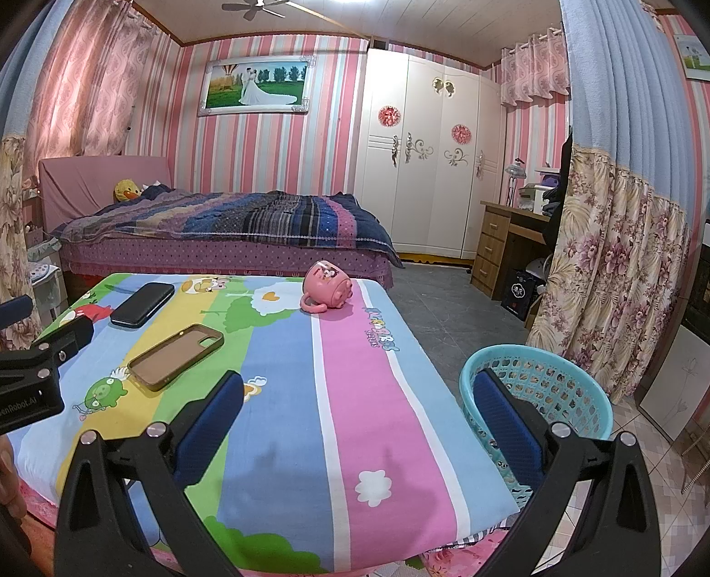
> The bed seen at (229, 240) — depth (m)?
1.17m.
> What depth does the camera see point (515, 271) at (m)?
1.82m.
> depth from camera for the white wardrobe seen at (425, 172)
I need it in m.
2.48m.
